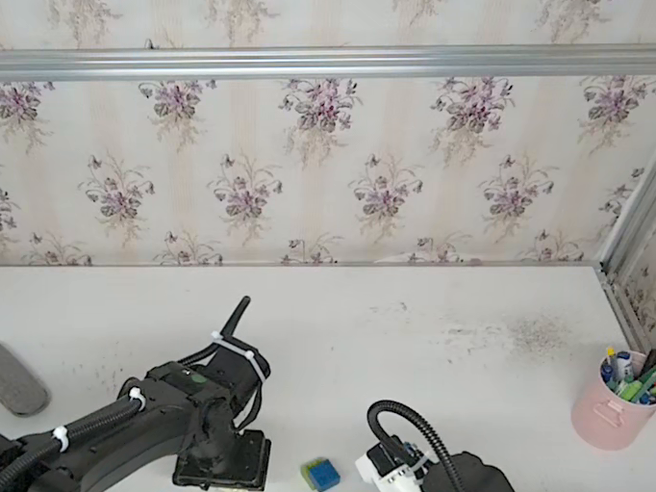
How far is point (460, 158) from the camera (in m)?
1.118
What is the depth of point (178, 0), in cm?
93.2
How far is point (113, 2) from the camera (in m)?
0.929
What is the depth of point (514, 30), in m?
0.965
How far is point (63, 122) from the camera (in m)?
1.058
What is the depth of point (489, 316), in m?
1.157
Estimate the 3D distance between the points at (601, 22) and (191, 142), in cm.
59.7
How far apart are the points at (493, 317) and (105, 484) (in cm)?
78.9
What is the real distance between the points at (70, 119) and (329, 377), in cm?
55.1
